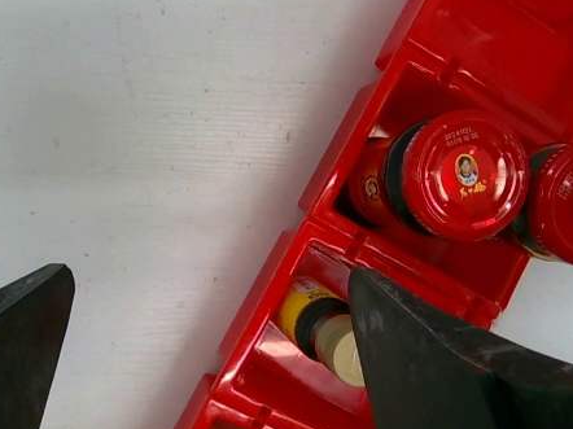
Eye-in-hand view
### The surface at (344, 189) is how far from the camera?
0.349 m

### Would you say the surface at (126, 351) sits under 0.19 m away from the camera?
No

